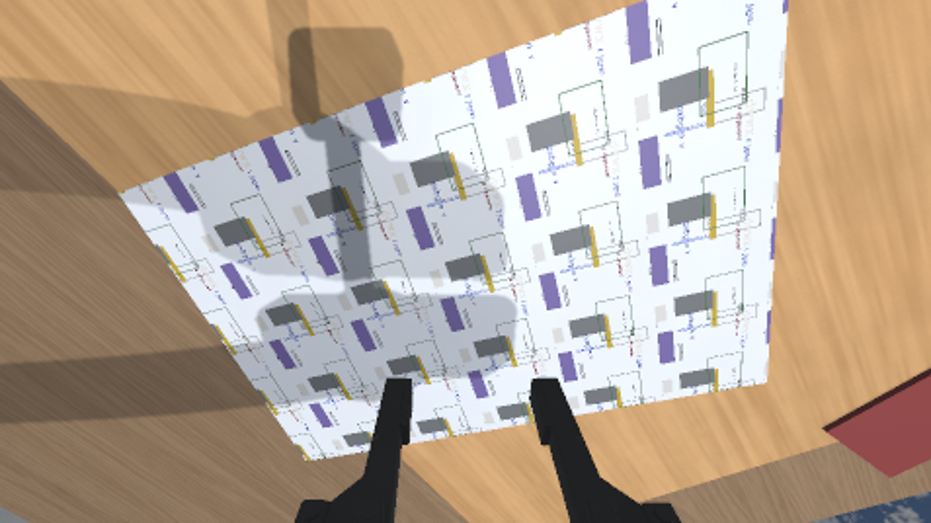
How far is the tile from the fingertips, broken down into sideways, up-down and forward-back, in centimeters? right: 25.3 cm, down: 8.3 cm and forward: 5.2 cm
How far is the sheet of paper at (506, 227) from the fingertips, broken down into sideways, up-down and forward-back, in centimeters? right: 2.0 cm, up: 3.7 cm and forward: 6.7 cm
How far is the surface at (459, 63) from the fingertips, broken down into sideways, up-down and forward-back, in centimeters? left: 0.5 cm, up: 10.8 cm and forward: 6.9 cm
How far is the surface at (693, 10) from the fingertips, broken down into sideways, up-down and forward-back, in centimeters? right: 8.2 cm, up: 12.6 cm and forward: 6.6 cm
